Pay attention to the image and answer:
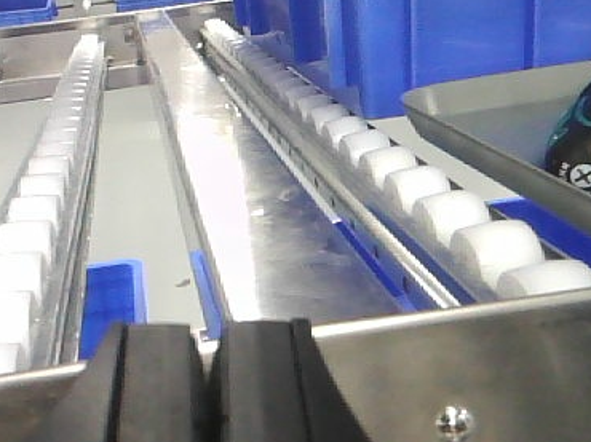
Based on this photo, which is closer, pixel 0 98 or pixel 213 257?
pixel 213 257

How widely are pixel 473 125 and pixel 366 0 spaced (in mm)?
83

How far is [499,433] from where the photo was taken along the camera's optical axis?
170 millimetres

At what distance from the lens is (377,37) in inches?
16.28

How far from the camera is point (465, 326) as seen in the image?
17.0cm

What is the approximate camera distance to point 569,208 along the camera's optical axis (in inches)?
12.19

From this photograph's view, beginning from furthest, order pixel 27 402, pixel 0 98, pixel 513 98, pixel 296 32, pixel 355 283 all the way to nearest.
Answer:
pixel 0 98
pixel 296 32
pixel 513 98
pixel 355 283
pixel 27 402

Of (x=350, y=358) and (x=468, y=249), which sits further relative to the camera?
(x=468, y=249)

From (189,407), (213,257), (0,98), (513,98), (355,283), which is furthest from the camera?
(0,98)

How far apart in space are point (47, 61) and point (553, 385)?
3.179 ft

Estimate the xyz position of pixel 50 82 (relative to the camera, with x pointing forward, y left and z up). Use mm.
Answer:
(1020, 326, 185)

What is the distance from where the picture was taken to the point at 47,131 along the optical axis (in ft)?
1.598

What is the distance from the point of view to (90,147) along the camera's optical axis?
1.575 feet

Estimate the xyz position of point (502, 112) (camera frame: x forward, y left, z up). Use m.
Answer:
(0.414, -0.104, 0.055)

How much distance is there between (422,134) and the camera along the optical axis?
0.441m

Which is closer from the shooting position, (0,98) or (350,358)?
(350,358)

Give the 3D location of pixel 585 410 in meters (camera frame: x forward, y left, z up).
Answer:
(0.174, -0.059, -0.039)

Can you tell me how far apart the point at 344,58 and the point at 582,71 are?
12.3 centimetres

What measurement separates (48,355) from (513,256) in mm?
152

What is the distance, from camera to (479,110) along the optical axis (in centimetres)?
41.8

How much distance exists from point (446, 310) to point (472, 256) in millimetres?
98

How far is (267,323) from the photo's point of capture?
109 millimetres

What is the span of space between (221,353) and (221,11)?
1.029m
